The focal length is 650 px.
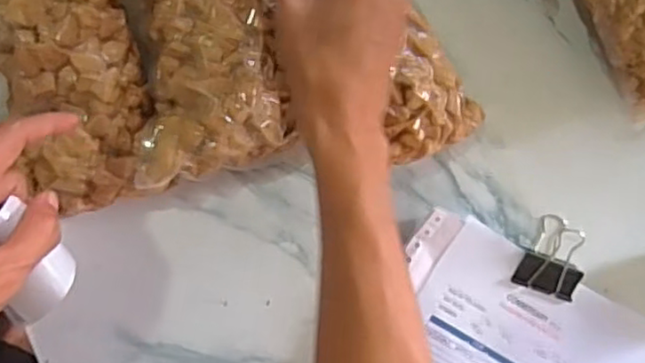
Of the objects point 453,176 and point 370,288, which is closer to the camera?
point 370,288

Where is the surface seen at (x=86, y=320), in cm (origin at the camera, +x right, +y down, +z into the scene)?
(-16.6, 9.5, 48.5)

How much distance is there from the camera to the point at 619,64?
0.464 m

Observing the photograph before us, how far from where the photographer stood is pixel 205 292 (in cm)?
49.4

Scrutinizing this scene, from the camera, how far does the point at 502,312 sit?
0.503 metres

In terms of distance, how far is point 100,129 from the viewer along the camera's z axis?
16.30 inches

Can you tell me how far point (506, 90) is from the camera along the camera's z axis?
1.624 feet

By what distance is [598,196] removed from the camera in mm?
516

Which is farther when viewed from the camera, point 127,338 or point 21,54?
point 127,338

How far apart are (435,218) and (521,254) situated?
0.073 m

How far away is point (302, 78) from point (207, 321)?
236mm

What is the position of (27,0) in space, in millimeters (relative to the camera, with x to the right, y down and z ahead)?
(-180, -112, 393)

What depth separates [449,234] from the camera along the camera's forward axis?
0.484 meters

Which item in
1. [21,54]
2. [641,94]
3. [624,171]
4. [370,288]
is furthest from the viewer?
[624,171]

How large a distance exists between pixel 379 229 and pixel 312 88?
0.080 metres

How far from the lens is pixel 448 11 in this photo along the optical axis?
481 millimetres

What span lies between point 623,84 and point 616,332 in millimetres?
192

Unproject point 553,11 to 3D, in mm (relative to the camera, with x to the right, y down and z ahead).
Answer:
(185, -137, 494)

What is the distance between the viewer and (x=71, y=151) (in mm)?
416

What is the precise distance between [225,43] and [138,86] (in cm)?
6.7

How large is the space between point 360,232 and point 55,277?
0.160 m

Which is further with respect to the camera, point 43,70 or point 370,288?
point 43,70

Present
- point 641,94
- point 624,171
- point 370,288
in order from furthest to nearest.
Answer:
point 624,171 → point 641,94 → point 370,288
